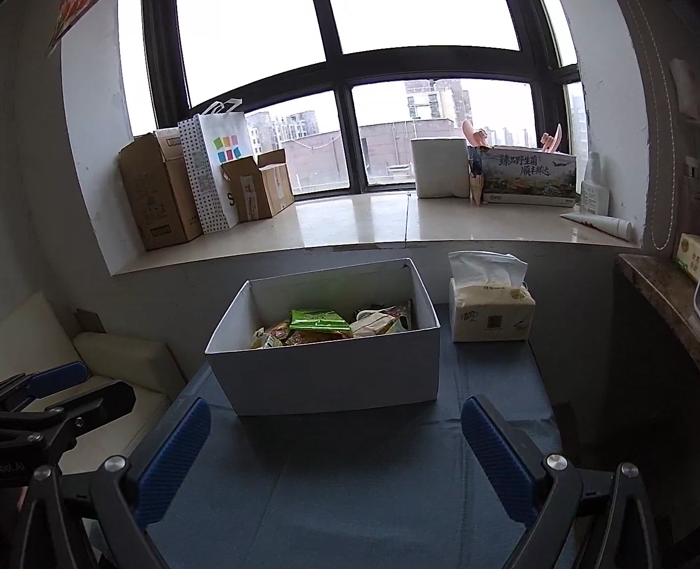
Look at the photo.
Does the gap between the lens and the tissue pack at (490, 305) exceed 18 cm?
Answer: Yes.
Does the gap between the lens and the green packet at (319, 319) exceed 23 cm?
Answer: Yes.
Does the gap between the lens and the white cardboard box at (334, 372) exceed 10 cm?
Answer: Yes.
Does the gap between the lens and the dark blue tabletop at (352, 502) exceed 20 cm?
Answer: Yes.
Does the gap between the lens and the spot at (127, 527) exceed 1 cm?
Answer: Yes.
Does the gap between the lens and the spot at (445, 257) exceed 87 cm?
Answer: No.
